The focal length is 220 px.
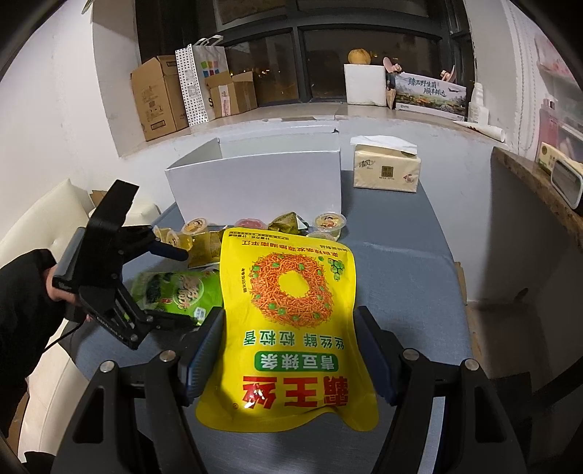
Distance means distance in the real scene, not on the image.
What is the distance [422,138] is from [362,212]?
0.327 m

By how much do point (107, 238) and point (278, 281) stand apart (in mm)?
141

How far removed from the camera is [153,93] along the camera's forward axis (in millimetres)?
667

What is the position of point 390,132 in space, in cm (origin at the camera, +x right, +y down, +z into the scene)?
(26.1, -30.3, 46.5)

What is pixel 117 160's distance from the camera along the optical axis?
736 mm

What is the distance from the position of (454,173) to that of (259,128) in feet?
1.843

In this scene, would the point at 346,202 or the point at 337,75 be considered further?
the point at 337,75

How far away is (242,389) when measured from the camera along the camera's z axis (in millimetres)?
80

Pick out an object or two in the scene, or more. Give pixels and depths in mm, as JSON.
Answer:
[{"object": "yellow snack bag", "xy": [291, 314], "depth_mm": 105}]

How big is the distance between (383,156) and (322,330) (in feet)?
1.239

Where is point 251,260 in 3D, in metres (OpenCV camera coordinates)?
(-0.020, 0.004, 0.123)

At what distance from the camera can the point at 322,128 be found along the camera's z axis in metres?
0.412

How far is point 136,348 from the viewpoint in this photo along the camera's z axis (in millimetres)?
159

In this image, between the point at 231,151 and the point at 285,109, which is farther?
the point at 285,109

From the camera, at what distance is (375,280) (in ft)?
0.818

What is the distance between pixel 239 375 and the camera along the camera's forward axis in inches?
3.31

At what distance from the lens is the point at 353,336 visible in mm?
109

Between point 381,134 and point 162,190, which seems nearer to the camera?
point 381,134
